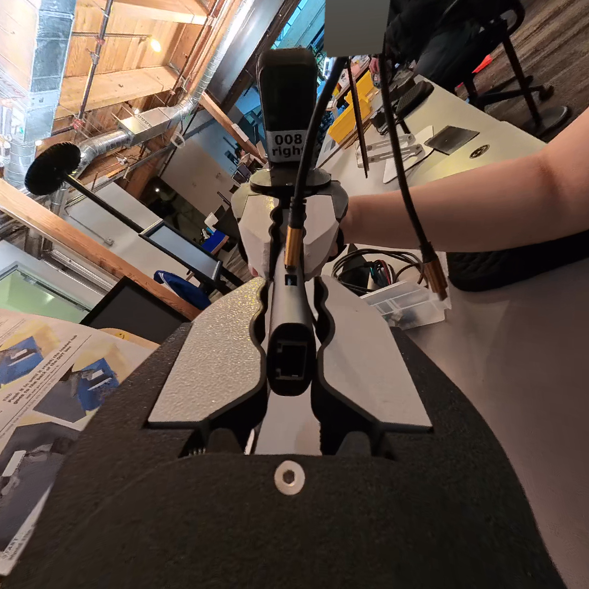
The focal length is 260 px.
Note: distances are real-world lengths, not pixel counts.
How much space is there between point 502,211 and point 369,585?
0.34 metres

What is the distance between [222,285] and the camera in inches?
43.98

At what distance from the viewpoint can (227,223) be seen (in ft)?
4.77

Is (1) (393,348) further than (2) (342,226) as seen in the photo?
No

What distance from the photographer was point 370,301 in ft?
1.15

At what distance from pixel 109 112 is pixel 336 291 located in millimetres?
6312

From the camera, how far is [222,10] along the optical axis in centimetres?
451.1

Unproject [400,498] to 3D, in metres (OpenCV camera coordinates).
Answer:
(0.019, 0.037, 0.047)

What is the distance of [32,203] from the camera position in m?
2.44

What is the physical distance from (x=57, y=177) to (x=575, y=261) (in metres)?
2.42

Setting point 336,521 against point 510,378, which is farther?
point 510,378

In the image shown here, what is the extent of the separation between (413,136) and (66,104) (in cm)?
436.0

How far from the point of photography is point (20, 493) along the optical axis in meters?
0.30

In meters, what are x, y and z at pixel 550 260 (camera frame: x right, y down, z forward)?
(0.287, -0.038, 0.292)

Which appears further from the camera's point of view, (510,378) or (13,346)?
(13,346)

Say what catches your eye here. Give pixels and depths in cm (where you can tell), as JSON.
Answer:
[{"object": "forearm", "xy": [452, 204], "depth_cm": 28.4}, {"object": "grey table", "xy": [518, 388], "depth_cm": 25.1}, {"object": "gold-barrelled plug", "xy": [293, 245], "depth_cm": 12.2}, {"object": "hub", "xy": [286, 321], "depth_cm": 8.0}, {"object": "blue port", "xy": [290, 280], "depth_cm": 10.9}, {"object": "clear plastic box", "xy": [408, 305]}]

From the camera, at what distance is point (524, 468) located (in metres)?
0.21

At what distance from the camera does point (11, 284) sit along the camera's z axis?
3.35 metres
